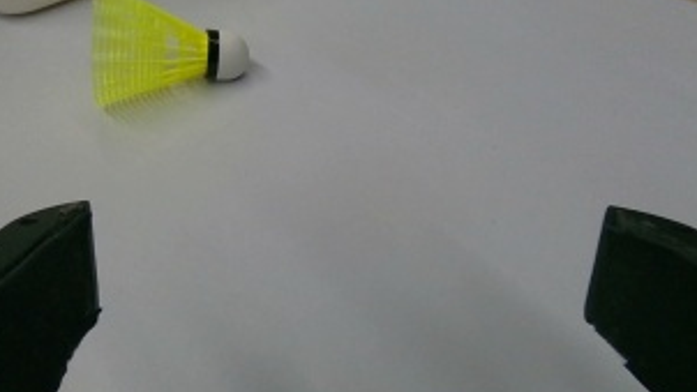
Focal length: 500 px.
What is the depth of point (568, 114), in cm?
24.2
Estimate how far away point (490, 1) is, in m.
0.326
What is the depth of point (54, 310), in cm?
6.7
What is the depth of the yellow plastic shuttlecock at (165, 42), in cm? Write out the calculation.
Actual span ≈ 7.7 cm
Edge pixels: (93, 42), (243, 42)
Span in pixels = 243 - 93 = 150 px
Depth = focal length · actual span / span in pixels = 500 · 7.7 / 150 = 25.7 cm
